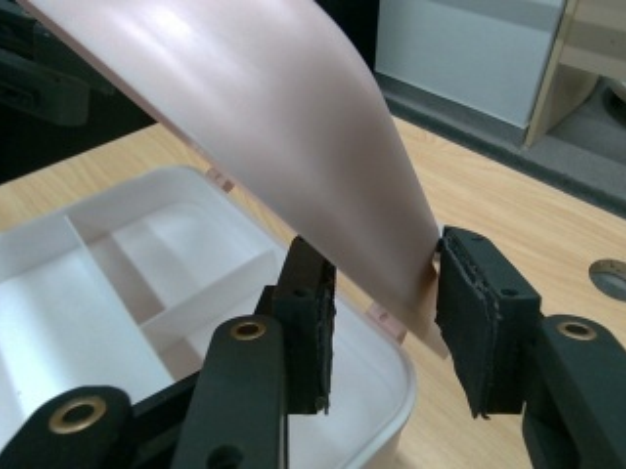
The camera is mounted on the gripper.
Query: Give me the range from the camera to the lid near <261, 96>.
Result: Roughly 66 mm.
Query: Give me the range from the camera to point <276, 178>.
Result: Roughly 68 mm.
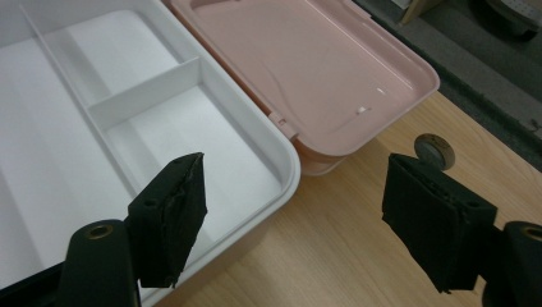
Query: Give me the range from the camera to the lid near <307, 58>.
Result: Roughly 249 mm.
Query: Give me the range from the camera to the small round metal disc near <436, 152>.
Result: Roughly 337 mm.
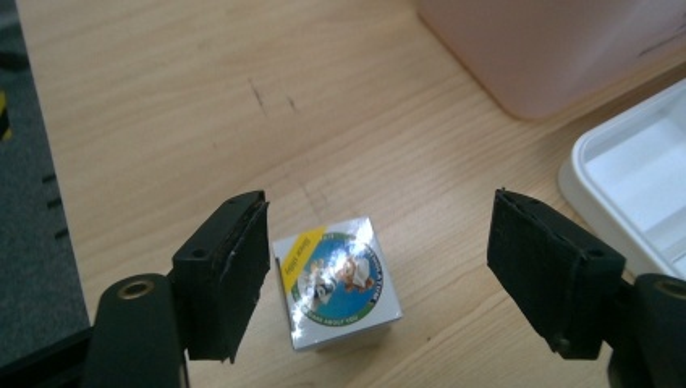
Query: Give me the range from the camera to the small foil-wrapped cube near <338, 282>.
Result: Roughly 143 mm.
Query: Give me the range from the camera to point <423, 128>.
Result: Roughly 248 mm.
